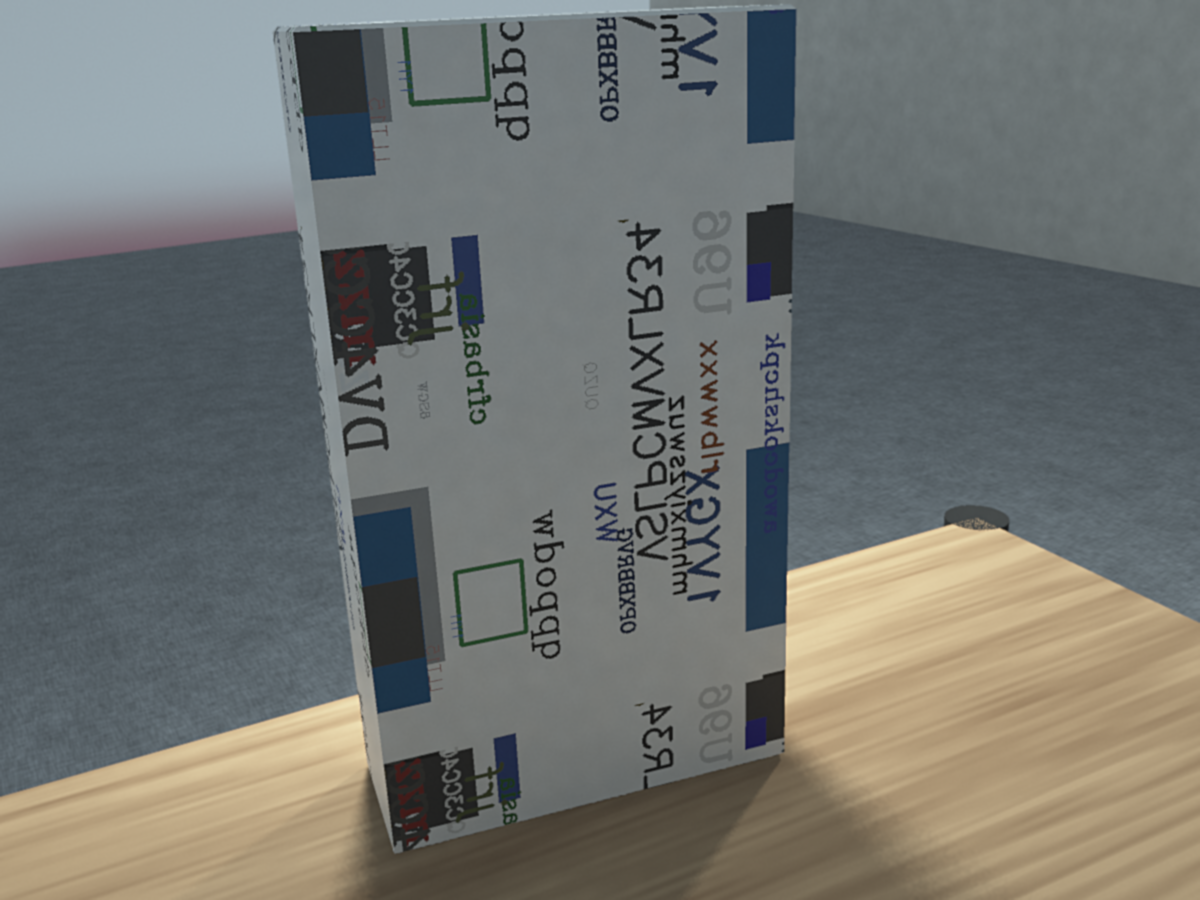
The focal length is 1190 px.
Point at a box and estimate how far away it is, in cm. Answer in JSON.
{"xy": [552, 394], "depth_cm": 22.8}
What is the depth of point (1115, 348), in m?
2.592
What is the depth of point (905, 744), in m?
0.279
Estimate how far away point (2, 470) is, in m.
2.155
